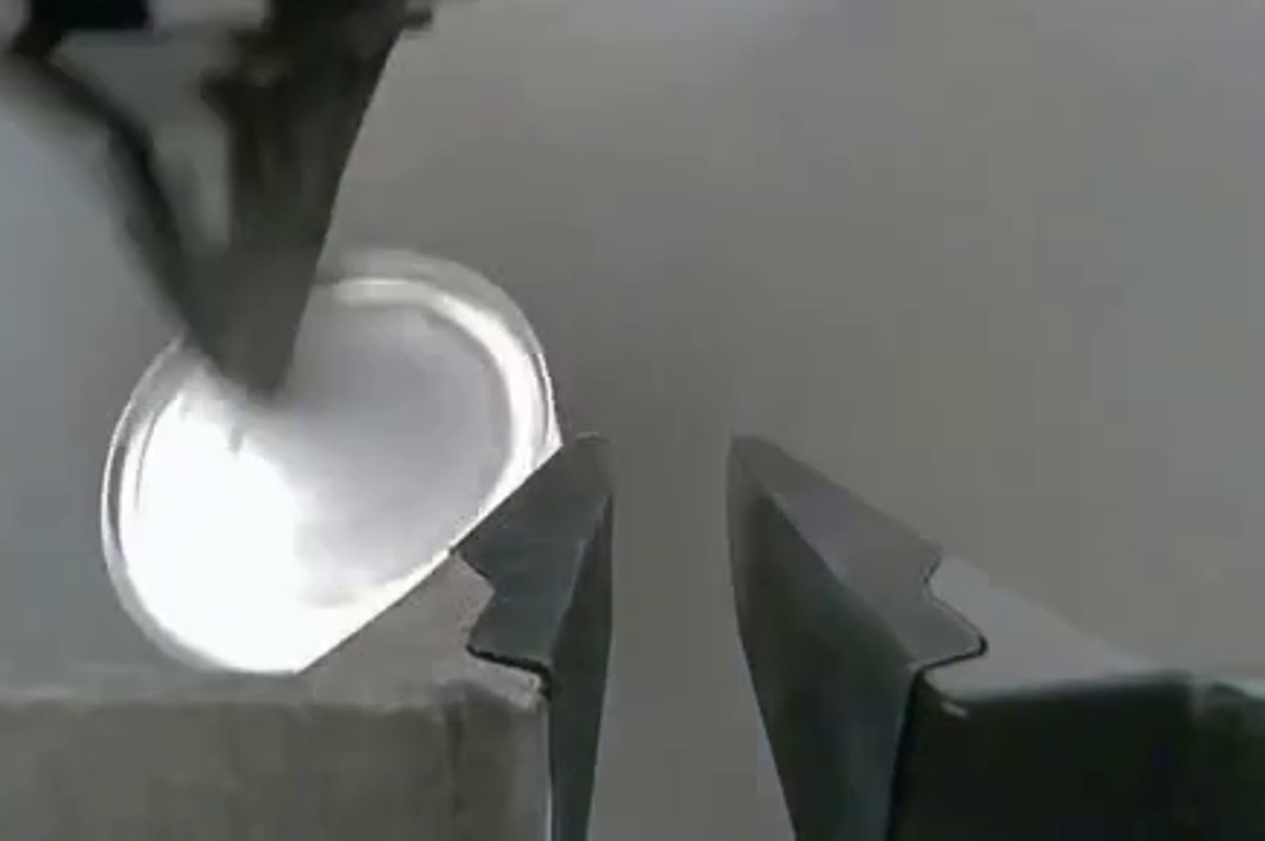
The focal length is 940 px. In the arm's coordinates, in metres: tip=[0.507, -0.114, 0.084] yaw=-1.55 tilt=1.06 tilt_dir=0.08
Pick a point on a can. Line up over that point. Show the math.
Can: pixel (291, 503)
Where the gripper would land: (686, 722)
Error right in the image ≈ -0.074 m
Error up in the image ≈ 0.038 m
Image right, in the arm's axes = (cos(yaw), sin(yaw)) = (cos(-1.55), sin(-1.55)) = (0.021, -1.000)
Image up, in the arm's axes = (-sin(yaw), cos(yaw)) = (1.000, 0.021)
Move = error right × image right + error up × image up = -0.074 × (0.021, -1.000) + 0.038 × (1.000, 0.021) = (0.036, 0.075) m
New position = tip + move = (0.507, -0.114) + (0.036, 0.075) = (0.543, -0.039) m
Distance to move = √(0.036² + 0.075²) = 0.083 m
Lined up before the move (within 0.02 m)? 0.083 ≥ 0.02, so no
